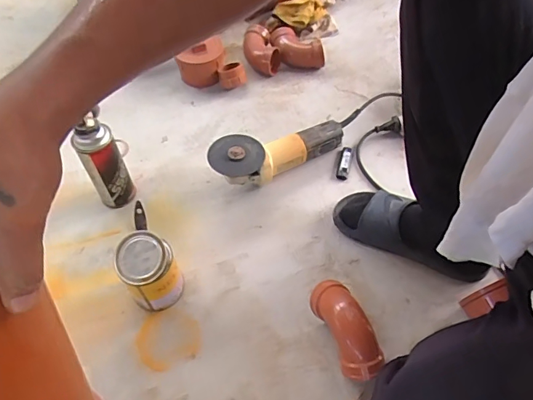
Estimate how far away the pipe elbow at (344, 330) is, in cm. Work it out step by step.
Edges: (323, 280), (371, 379)
Physical size ≈ 16.1 cm
Apparent size = √((371 - 323)² + (379 - 280)²) = 110 px
Focal length ≈ 440 px
Distance from the camera = focal length · physical size / apparent size = 440 · 16.1 / 110 = 64.4 cm
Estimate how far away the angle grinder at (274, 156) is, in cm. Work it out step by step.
Edges: (207, 161), (341, 142)
Physical size ≈ 25.7 cm
Apparent size = √((341 - 207)² + (161 - 142)²) = 135 px
Distance from the camera = focal length · physical size / apparent size = 440 · 25.7 / 135 = 83.8 cm
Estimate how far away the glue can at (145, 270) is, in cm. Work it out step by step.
Edges: (127, 235), (173, 305)
Physical size ≈ 12.9 cm
Apparent size = √((173 - 127)² + (305 - 235)²) = 84 px
Distance from the camera = focal length · physical size / apparent size = 440 · 12.9 / 84 = 67.6 cm
